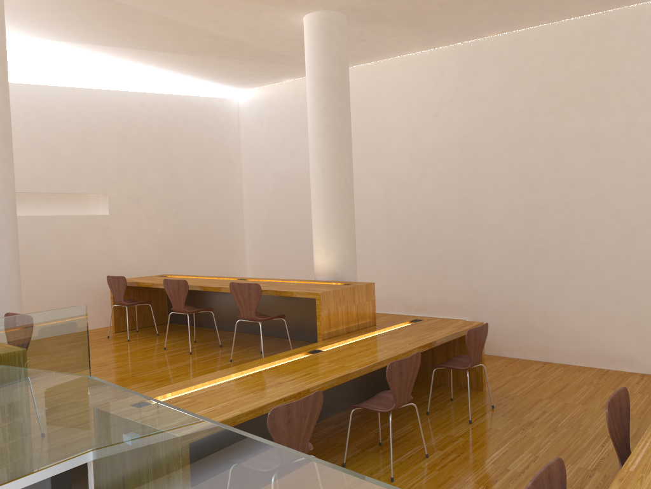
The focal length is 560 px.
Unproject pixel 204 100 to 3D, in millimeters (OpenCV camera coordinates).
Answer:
(-1753, -2084, 8160)

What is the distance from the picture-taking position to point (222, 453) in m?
2.14

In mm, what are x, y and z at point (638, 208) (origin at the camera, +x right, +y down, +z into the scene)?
(2916, -335, 5251)

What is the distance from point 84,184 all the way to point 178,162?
1403mm

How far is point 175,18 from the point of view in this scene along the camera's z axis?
5540 millimetres

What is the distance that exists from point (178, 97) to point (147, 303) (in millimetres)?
3099

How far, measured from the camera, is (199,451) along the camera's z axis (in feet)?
7.39

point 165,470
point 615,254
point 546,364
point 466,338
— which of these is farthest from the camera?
point 546,364

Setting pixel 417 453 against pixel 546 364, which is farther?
pixel 546 364

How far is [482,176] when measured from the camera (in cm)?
621

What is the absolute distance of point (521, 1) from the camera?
515cm

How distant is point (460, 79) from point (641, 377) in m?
3.56

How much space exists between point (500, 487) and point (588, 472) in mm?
577

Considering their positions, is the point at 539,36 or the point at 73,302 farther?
the point at 73,302

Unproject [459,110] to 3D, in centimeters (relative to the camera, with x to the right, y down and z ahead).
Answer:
(151, -151, 634)

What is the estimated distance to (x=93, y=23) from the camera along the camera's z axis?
18.3 ft

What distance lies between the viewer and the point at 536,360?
19.5 feet

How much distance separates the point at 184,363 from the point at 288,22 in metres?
3.44

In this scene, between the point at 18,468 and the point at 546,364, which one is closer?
the point at 18,468

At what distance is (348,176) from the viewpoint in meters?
5.46

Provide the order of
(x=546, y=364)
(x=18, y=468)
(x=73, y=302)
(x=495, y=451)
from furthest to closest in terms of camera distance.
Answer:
1. (x=73, y=302)
2. (x=546, y=364)
3. (x=495, y=451)
4. (x=18, y=468)

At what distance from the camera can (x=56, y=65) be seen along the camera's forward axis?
664 centimetres

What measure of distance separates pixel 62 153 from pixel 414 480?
5.42 meters
